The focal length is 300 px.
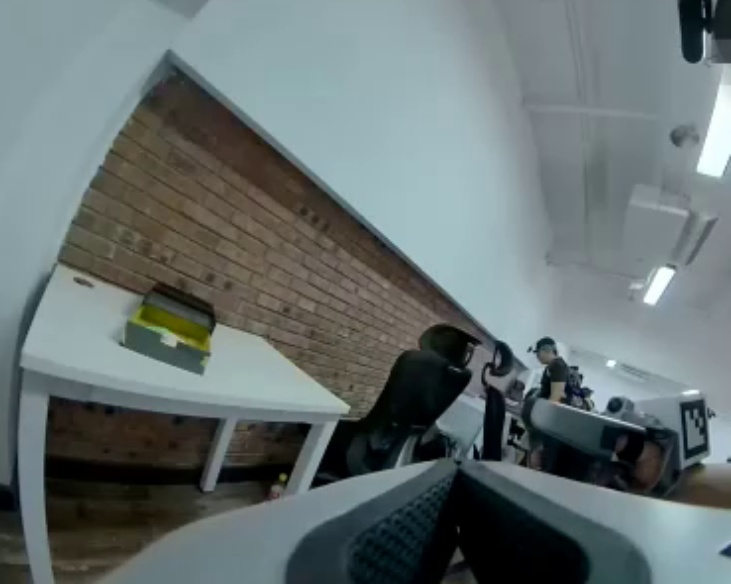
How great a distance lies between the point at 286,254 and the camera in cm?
134.9

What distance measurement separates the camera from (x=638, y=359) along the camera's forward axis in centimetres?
337.1

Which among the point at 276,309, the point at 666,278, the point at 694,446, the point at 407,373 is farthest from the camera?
the point at 666,278

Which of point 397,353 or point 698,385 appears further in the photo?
point 698,385

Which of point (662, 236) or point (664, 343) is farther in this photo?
point (664, 343)

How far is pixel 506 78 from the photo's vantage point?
179.4 centimetres

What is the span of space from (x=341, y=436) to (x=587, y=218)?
3.41 metres

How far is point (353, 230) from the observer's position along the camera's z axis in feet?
5.11

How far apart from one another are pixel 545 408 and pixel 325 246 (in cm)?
136.3

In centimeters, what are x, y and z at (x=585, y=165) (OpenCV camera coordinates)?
(197.8, -126.6, 221.7)

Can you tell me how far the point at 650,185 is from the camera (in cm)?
183.0

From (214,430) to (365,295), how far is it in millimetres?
1015

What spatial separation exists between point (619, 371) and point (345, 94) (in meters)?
5.37

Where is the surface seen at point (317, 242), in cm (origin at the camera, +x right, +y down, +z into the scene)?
(-22.4, -23.0, 143.7)

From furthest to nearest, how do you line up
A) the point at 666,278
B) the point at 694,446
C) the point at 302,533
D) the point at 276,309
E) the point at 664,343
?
the point at 664,343
the point at 666,278
the point at 276,309
the point at 694,446
the point at 302,533

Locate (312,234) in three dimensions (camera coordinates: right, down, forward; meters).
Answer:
(-0.248, -0.262, 1.409)

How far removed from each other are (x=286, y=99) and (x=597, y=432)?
1227mm

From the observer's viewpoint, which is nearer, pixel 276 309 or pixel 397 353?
pixel 276 309

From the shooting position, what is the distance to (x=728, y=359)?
227.7 centimetres

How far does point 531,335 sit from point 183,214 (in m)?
4.45

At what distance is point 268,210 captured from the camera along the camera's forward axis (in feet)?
4.07

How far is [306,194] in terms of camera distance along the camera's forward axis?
1.33 m

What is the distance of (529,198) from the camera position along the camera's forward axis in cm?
266.5
